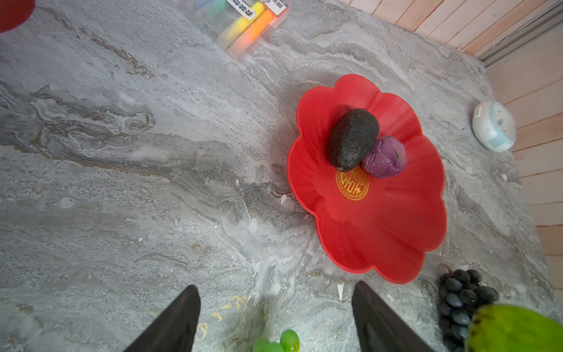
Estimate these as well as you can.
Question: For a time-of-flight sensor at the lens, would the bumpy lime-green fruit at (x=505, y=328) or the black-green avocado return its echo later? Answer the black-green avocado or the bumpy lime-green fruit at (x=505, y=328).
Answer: the black-green avocado

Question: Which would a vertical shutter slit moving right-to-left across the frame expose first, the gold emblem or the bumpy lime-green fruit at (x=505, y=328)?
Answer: the bumpy lime-green fruit

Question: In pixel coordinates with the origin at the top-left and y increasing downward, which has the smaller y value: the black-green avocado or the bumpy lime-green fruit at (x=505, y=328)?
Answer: the black-green avocado

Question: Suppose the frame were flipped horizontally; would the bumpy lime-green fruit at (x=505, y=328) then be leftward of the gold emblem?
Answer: yes

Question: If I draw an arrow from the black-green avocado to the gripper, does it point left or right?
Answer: left

